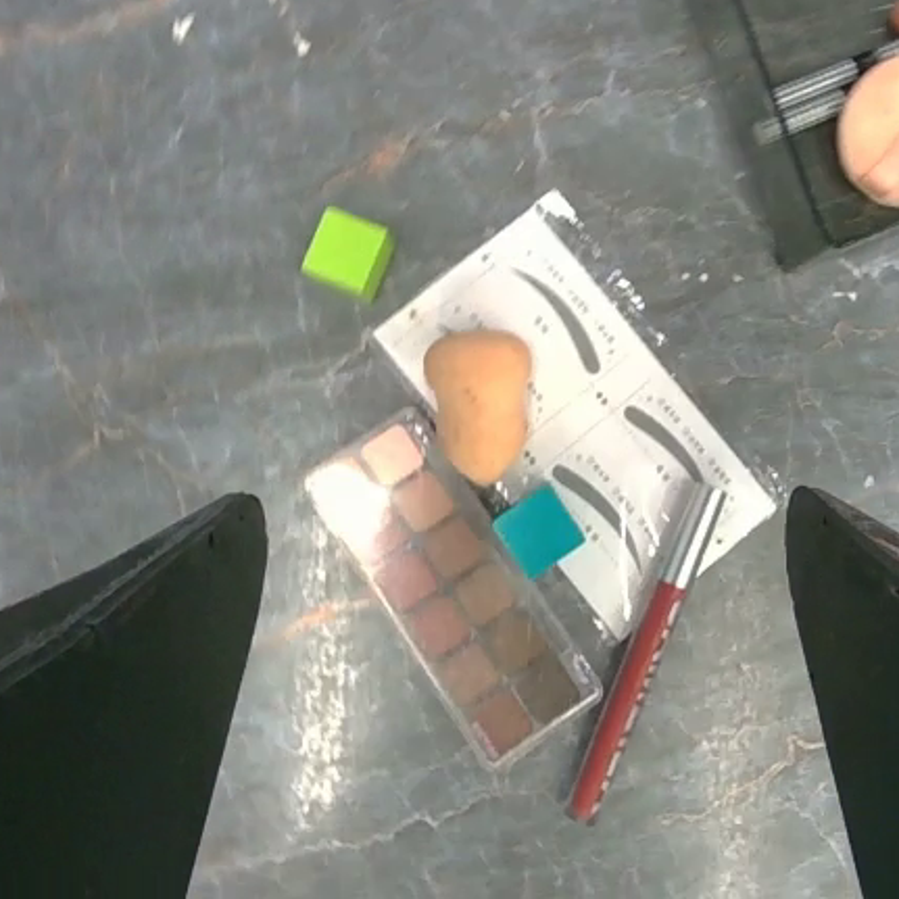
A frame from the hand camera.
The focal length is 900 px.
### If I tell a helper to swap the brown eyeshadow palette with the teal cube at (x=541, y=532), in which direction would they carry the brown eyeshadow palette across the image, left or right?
Right.

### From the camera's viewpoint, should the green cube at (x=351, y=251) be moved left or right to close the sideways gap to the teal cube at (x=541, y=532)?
Right.

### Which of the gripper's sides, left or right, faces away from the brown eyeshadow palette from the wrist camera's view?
Right.

